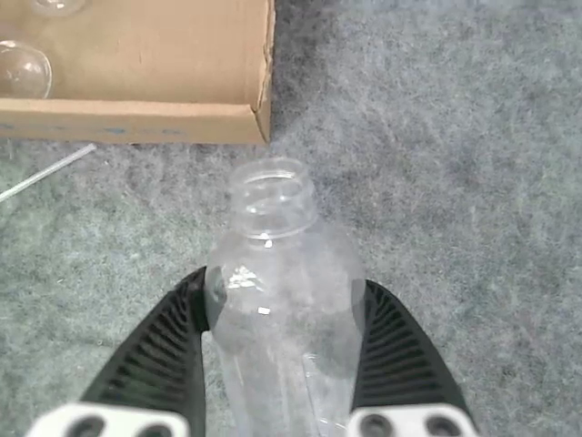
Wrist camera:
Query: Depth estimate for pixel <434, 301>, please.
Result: 19.2 cm
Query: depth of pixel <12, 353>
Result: 19.9 cm
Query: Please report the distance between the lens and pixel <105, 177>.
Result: 20.0 cm
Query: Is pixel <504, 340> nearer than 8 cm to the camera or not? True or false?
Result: false
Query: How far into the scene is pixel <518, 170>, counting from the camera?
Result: 19.1 cm
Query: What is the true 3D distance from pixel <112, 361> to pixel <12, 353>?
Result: 15.3 cm
